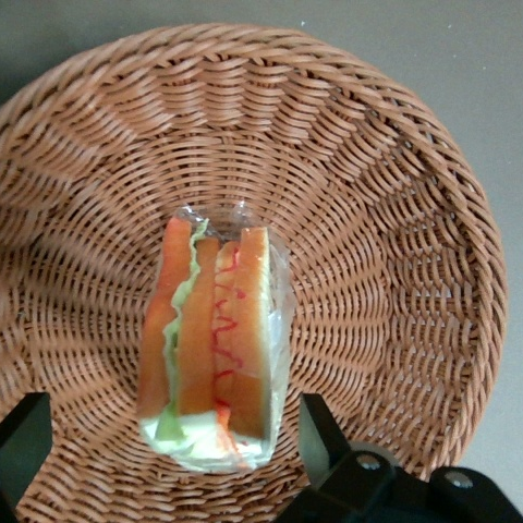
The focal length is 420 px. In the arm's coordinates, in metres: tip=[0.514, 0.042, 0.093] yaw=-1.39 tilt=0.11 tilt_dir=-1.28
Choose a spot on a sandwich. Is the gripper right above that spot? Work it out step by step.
Sandwich: at (211, 348)
Going straight down, the gripper lands at: (178, 402)
Offset right in the picture ≈ 0.011 m
Offset up in the picture ≈ 0.026 m
Picture right, in the arm's axes = (cos(yaw), sin(yaw)) = (cos(-1.39), sin(-1.39)) = (0.180, -0.984)
Picture up, in the arm's axes = (-sin(yaw), cos(yaw)) = (0.984, 0.180)
Move = offset right × picture right + offset up × picture up = 0.011 × (0.180, -0.984) + 0.026 × (0.984, 0.180) = (0.028, -0.006) m
Target = tip + move = (0.514, 0.042) + (0.028, -0.006) = (0.542, 0.036) m
Distance to move = √(0.028² + (-0.006)²) = 0.029 m
Lined up (within 0.02 m)? 0.029 ≥ 0.02, so no
